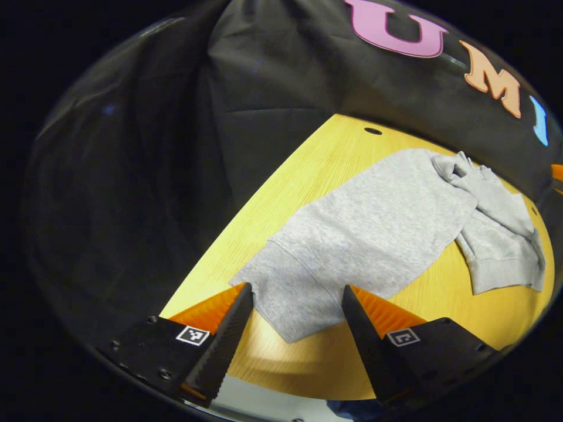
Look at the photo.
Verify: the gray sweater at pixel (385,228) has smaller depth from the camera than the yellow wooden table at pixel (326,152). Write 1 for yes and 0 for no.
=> 1
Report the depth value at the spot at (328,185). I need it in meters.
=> roughly 0.25 meters
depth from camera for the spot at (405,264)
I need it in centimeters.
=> roughly 15 centimeters
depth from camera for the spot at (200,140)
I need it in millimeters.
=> roughly 487 millimeters
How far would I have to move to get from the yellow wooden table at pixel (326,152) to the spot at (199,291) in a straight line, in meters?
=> roughly 0.31 meters
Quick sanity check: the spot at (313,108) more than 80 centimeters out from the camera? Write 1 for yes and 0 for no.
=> 0
